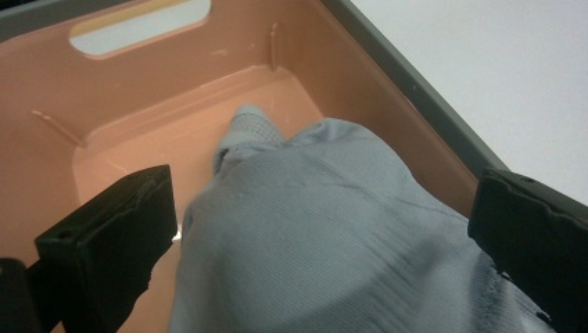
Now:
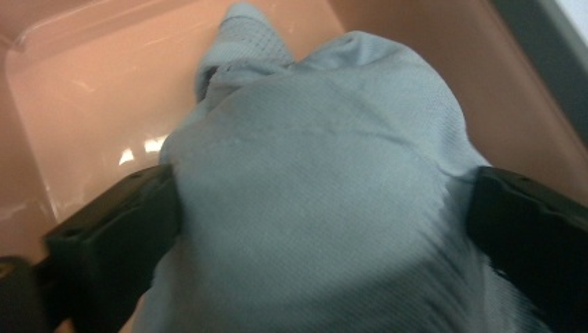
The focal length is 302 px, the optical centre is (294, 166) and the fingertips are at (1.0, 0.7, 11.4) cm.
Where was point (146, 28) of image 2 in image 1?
[175, 126]
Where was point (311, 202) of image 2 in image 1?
[288, 230]
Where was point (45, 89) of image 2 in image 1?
[98, 173]
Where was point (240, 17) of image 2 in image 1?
[246, 114]
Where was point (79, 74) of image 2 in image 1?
[122, 161]
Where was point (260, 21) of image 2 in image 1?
[260, 116]
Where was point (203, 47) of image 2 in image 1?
[218, 137]
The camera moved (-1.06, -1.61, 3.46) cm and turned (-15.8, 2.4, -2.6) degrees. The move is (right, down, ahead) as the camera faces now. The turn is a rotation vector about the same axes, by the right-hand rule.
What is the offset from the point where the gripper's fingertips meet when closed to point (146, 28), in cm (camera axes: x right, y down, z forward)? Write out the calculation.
In image 1: (175, 126)
Lens distortion: small
Without the rotation = (175, 126) rotated by (15.8, -2.4, 2.6) degrees = (154, 28)
Shift in x = 154 - 146 = 8 px, too small to triangulate
Depth by eye ≈ 16.5 cm
Right of the camera = (x - centre x) · depth / focal length = (146 - 294) · 16.5 / 302 = -8.1 cm
Down from the camera = (y - centre y) · depth / focal length = (28 - 166) · 16.5 / 302 = -7.5 cm
Offset = (right, down, depth) - fingertips = (-8.1, -7.5, 16.5) - (1.0, 0.7, 11.4) = (-9.1, -8.2, 5.1) cm
Would the fingertips close on that exact spot? no
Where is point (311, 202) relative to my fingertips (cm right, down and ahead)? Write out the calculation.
In image 1: (288, 230)
Lens distortion: small
Without the rotation = (288, 230) rotated by (15.8, -2.4, 2.6) degrees = (275, 145)
Shift in y = 145 - 202 = -57 px
Pixels from centre = 145 - 166 = -21 px
Depth = (focal length · move down - pixels from centre · move ahead) / shift = (302 · (-1.61) - (-21) · 3.46) / (-57) = (-486.22 - (-72.66)) / (-57) = -413.56 / (-57) = 7.3 cm
Right of the camera = (x - centre x) · depth / focal length = (311 - 294) · 7.3 / 302 = 0.4 cm
Down from the camera = (y - centre y) · depth / focal length = (202 - 166) · 7.3 / 302 = 0.9 cm
Offset = (right, down, depth) - fingertips = (0.4, 0.9, 7.3) - (1.0, 0.7, 11.4) = (-0.6, 0.2, -4.1) cm
Would the fingertips close on that exact spot? maybe
